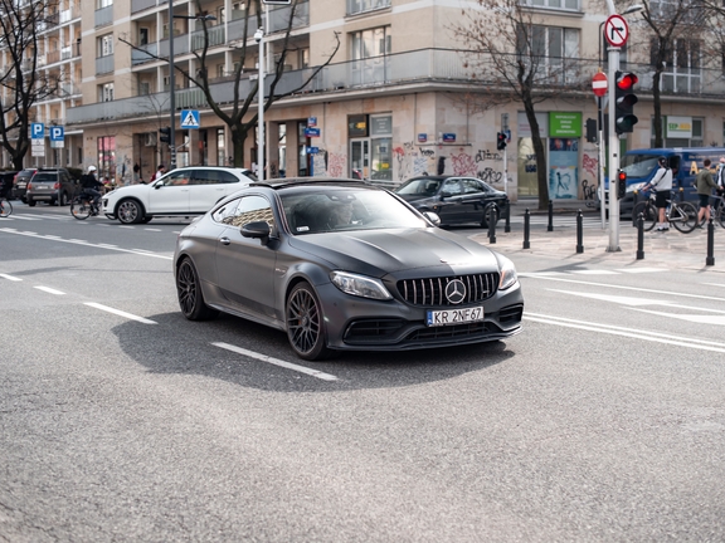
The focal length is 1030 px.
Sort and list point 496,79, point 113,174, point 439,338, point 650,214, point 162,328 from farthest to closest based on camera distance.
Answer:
point 113,174 → point 496,79 → point 650,214 → point 162,328 → point 439,338

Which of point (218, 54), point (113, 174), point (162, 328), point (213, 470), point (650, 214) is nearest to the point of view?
point (213, 470)

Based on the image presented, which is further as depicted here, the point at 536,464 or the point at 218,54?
the point at 218,54

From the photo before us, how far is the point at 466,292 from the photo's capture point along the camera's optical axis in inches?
308

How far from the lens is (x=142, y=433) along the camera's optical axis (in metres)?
5.81

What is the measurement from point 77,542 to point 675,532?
239cm

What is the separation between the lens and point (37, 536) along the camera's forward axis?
4168mm

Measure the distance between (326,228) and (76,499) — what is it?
14.4 feet

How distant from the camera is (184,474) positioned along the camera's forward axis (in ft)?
16.4

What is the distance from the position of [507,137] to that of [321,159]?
10193 mm

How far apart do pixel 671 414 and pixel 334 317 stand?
102 inches

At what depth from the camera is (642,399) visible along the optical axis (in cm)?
657

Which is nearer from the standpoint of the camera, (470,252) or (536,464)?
(536,464)

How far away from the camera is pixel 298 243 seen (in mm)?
8348

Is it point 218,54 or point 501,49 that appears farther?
point 218,54

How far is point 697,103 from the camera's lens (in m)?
47.4

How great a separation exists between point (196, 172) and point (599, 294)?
1975 cm

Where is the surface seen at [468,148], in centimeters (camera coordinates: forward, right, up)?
(4103, 425, 490)

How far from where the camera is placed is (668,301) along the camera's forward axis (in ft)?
39.9

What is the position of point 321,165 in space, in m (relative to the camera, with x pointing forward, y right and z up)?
(46.05, -1.83, 4.76)

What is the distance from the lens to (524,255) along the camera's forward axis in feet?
63.3

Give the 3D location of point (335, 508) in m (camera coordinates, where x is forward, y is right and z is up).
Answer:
(4.44, -0.12, -1.02)

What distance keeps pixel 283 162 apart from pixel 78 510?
46578 mm
